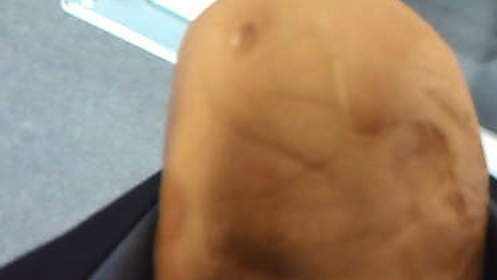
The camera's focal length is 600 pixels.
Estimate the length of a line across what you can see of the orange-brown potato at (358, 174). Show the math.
True span: about 5.2 cm
Opposite edges: (164, 174), (485, 174)
Apparent span = 485 - 164 = 321 px
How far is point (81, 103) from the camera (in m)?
0.306
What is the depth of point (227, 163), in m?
0.085
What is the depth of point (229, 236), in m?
0.082
